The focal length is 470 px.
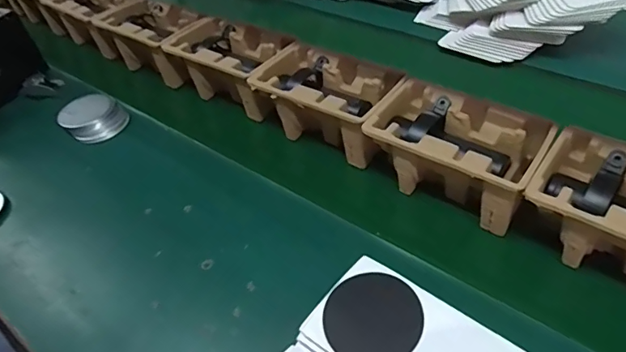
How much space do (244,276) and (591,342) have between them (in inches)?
17.39

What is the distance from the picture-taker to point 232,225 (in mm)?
656

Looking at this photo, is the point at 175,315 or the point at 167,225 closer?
the point at 175,315

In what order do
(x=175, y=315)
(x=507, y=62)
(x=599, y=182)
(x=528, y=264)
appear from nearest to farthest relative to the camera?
1. (x=599, y=182)
2. (x=175, y=315)
3. (x=528, y=264)
4. (x=507, y=62)

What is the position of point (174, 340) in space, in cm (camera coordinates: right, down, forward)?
(-15.6, 18.5, 56.8)

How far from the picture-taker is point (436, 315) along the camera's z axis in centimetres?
45.1

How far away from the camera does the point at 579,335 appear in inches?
23.50

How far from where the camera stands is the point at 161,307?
1.987 feet

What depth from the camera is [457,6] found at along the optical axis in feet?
3.31

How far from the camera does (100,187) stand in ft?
2.50

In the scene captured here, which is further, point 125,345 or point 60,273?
point 60,273

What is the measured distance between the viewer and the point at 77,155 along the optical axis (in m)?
0.83

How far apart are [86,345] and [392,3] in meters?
0.95

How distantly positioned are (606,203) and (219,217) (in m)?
0.49

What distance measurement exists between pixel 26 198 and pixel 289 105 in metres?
0.44

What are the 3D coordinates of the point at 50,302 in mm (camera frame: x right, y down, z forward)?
(-319, 152, 617)

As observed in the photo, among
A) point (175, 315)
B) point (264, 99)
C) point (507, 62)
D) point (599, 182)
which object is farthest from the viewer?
point (507, 62)

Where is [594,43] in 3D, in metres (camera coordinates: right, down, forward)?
(0.591, -0.278, 0.919)

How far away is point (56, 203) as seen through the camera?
2.468 ft

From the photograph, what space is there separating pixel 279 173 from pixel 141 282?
0.33 meters

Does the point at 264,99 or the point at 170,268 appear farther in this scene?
the point at 264,99

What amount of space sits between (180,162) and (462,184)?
462mm

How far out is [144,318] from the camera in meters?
0.59
